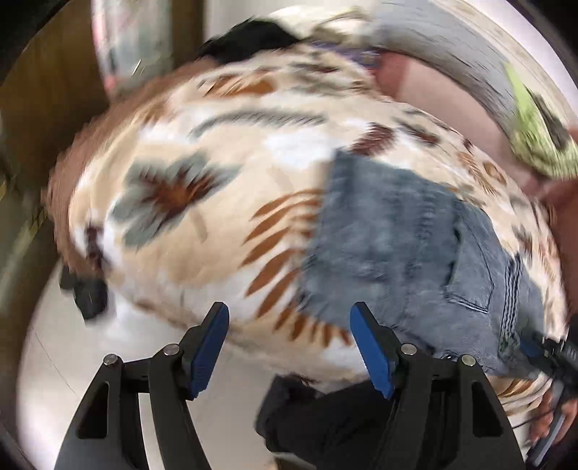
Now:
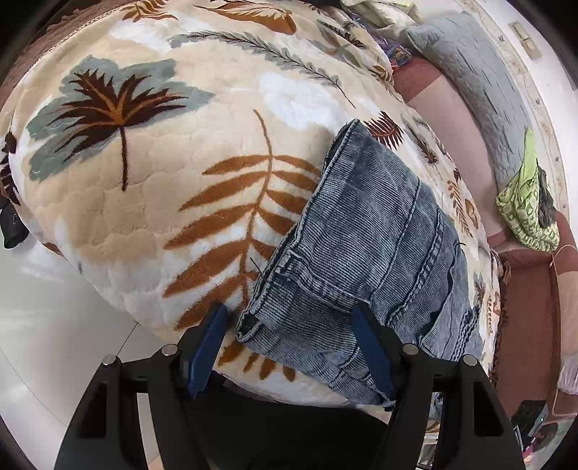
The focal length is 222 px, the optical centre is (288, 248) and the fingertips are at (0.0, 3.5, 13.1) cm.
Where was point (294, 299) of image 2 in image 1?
[326, 272]
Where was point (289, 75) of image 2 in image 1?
[284, 130]
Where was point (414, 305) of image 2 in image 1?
[429, 261]
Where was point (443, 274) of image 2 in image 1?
[446, 230]
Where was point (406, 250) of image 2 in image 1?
[404, 222]
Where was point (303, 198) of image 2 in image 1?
[319, 212]
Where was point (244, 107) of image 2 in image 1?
[265, 167]
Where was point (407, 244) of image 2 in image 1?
[403, 217]
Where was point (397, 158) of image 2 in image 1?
[378, 160]
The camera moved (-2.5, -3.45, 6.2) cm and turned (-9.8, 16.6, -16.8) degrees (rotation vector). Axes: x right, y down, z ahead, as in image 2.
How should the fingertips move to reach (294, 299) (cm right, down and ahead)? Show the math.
In image 1: (326, 272)
Lens distortion: small
Without the rotation = (326, 272) rotated by (9.8, -16.6, 16.8) degrees = (259, 235)
Shift in y = 235 - 299 = -64 px
Pixels from centre = 235 - 248 = -13 px
Depth = (focal length · move down - pixels from centre · move ahead) / shift = (222 · (-3.45) - (-13) · 6.2) / (-64) = (-765.9 - (-80.6)) / (-64) = -685.3 / (-64) = 10.7 cm
Right of the camera = (x - centre x) · depth / focal length = (294 - 288) · 10.7 / 222 = 0.3 cm
Down from the camera = (y - centre y) · depth / focal length = (299 - 248) · 10.7 / 222 = 2.5 cm
From the fingertips = (right, down, depth) - fingertips = (0.3, 2.5, 10.7) - (0.0, 3.5, 13.1) = (0.3, -1.0, -2.4) cm
Would closing now pinch that exact spot? maybe
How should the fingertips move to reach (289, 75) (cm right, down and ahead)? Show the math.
In image 1: (284, 130)
Lens distortion: too large to triangulate
Estimated depth ≈ 18.3 cm
Right of the camera ≈ 0.1 cm
Down from the camera ≈ -18.5 cm
From the fingertips = (right, down, depth) - fingertips = (0.1, -18.5, 18.3) - (0.0, 3.5, 13.1) = (0.1, -22.0, 5.2) cm
Would closing now pinch that exact spot? no
